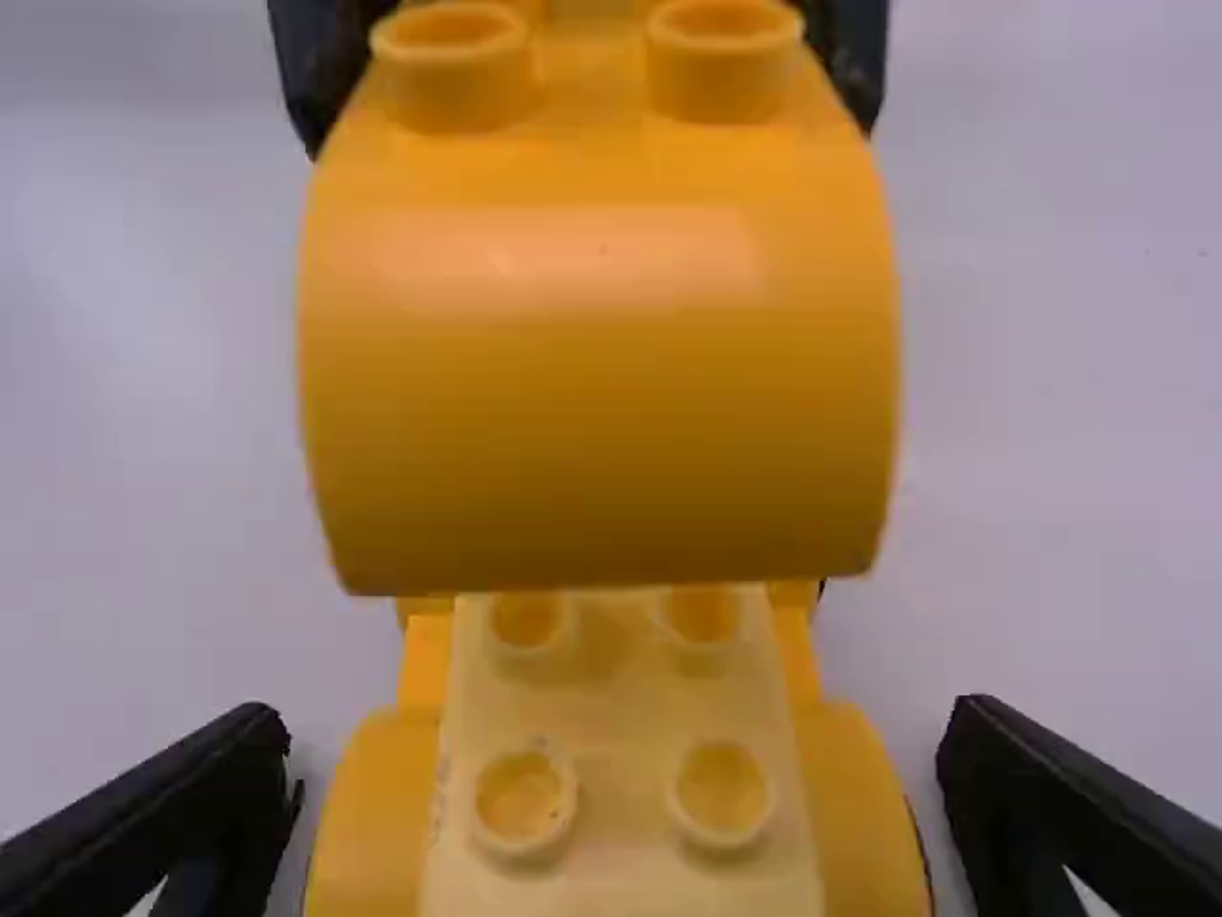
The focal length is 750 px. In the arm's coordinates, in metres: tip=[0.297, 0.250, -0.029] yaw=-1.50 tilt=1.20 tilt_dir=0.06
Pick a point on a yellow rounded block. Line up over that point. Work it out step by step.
Yellow rounded block: at (602, 383)
Spot straight below the gripper: (618, 742)
Error right in the image ≈ -0.003 m
Error up in the image ≈ -0.008 m, after correcting for the viewing angle (in raw pixels, the point is above the landing spot)
Image right, in the arm's axes = (cos(yaw), sin(yaw)) = (cos(-1.50), sin(-1.50)) = (0.071, -0.997)
Image up, in the arm's axes = (-sin(yaw), cos(yaw)) = (0.997, 0.071)
Move = error right × image right + error up × image up = -0.003 × (0.071, -0.997) + (-0.008) × (0.997, 0.071) = (-0.008, 0.002) m
Goal = tip + move = (0.297, 0.250) + (-0.008, 0.002) = (0.289, 0.252) m
Distance to move = √((-0.008)² + 0.002²) = 0.008 m
Lined up to begin with (within 0.02 m)? 0.008 < 0.02, so yes
